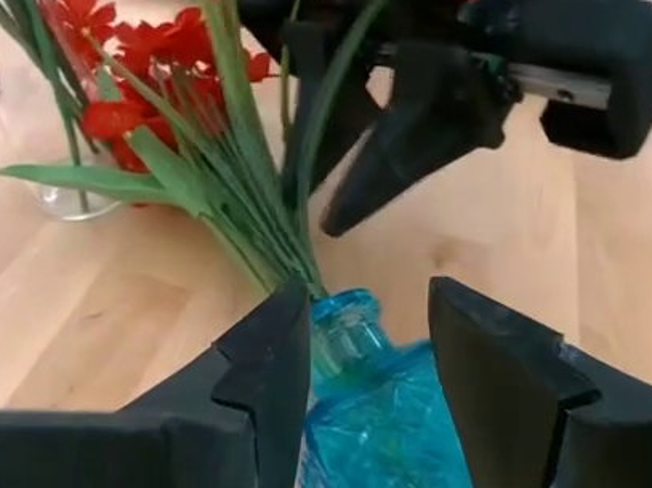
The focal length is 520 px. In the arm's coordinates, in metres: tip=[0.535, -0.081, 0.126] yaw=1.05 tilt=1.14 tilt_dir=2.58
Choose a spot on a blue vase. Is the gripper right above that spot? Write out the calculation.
Blue vase: pixel (383, 453)
Going straight down, the gripper lands at: (326, 458)
Error right in the picture ≈ 0.018 m
Error up in the picture ≈ 0.000 m
Picture right, in the arm's axes = (cos(yaw), sin(yaw)) = (cos(1.05), sin(1.05)) = (0.498, 0.867)
Picture up, in the arm's axes = (-sin(yaw), cos(yaw)) = (-0.867, 0.498)
Move = error right × picture right + error up × picture up = 0.018 × (0.498, 0.867) + 0.000 × (-0.867, 0.498) = (0.009, 0.016) m
Goal = tip + move = (0.535, -0.081) + (0.009, 0.016) = (0.544, -0.065) m
Length of the move = √(0.009² + 0.016²) = 0.018 m
Lined up (within 0.02 m)? 0.018 < 0.02, so yes
